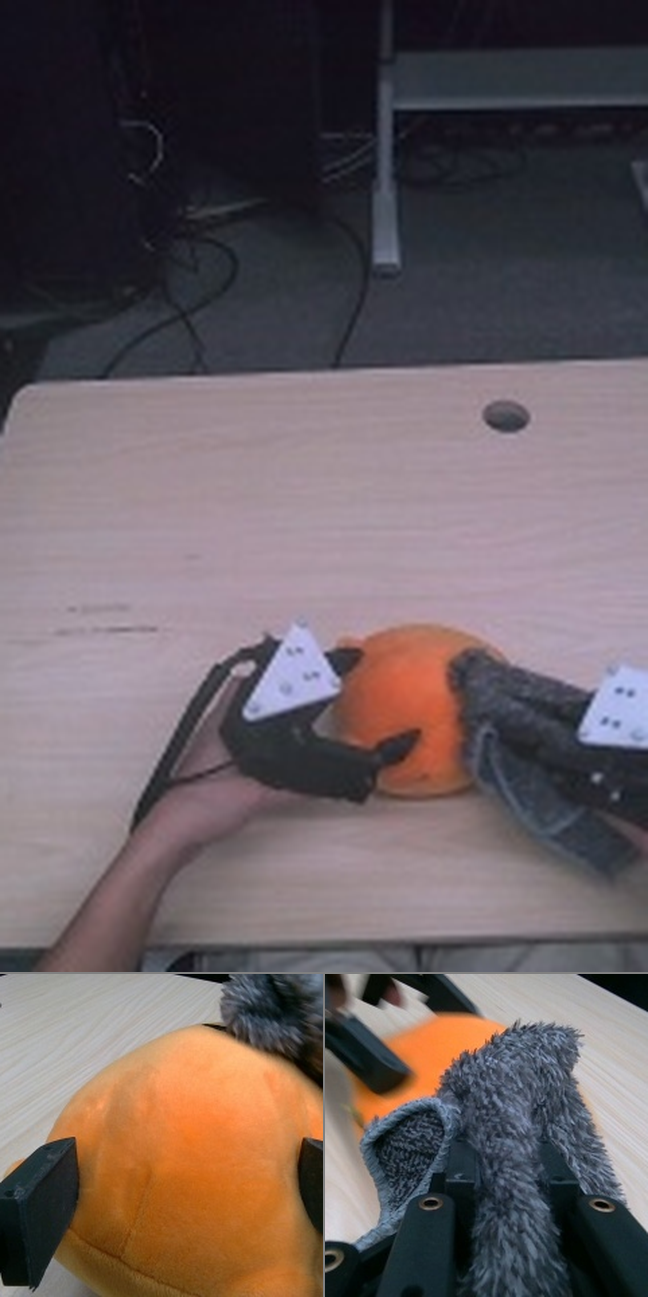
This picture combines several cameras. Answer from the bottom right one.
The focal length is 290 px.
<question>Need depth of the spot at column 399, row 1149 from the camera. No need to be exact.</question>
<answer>That's 0.11 meters.</answer>
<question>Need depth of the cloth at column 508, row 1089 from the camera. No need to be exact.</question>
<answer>That's 0.09 meters.</answer>
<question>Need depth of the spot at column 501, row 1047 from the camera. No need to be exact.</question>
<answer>That's 0.10 meters.</answer>
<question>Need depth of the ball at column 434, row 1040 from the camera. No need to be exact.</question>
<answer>That's 0.15 meters.</answer>
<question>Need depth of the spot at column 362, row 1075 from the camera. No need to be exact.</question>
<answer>That's 0.12 meters.</answer>
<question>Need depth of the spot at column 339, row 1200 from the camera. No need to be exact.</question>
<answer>That's 0.17 meters.</answer>
